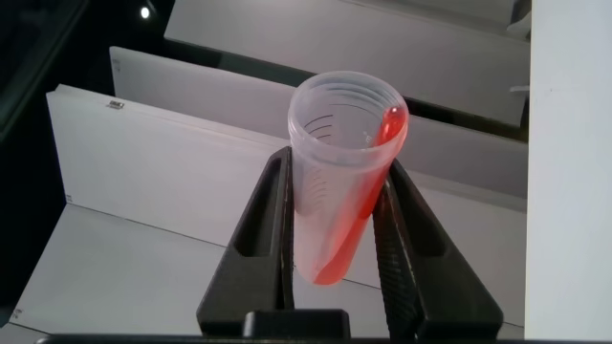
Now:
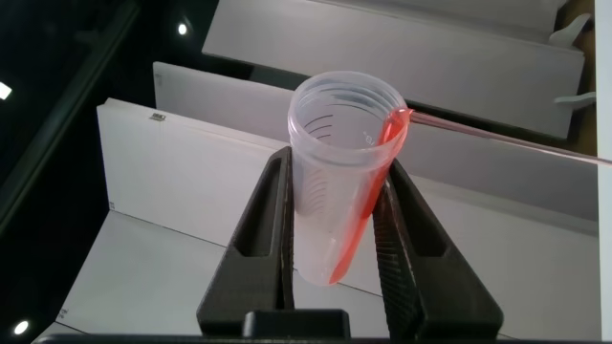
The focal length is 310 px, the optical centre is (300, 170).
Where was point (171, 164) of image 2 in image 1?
[133, 154]
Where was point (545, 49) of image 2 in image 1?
[502, 40]
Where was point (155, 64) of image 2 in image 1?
[112, 49]
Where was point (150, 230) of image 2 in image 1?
[113, 223]
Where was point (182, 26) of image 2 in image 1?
[144, 9]
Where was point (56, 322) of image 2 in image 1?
[10, 323]
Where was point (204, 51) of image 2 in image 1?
[166, 36]
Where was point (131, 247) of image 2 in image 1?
[92, 241]
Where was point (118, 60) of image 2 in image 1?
[73, 44]
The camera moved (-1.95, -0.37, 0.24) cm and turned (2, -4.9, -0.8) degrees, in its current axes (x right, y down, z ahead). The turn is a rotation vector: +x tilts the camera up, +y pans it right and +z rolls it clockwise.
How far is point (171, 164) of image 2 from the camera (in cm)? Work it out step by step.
In image 1: (133, 154)
Lens distortion: small
Corrected for the turn = (133, 154) rotated by (-2, 4.9, 0.8) degrees = (166, 163)
Disparity in x = 166 - 171 = -5 px, too small to triangulate
Estimated depth ≈ 100.1 cm
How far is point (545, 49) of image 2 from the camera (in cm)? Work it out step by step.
In image 1: (502, 40)
Lens distortion: small
Corrected for the turn = (502, 40) rotated by (-2, 4.9, 0.8) degrees = (541, 48)
Disparity in x = 541 - 545 = -4 px, too small to triangulate
Estimated depth ≈ 138.9 cm
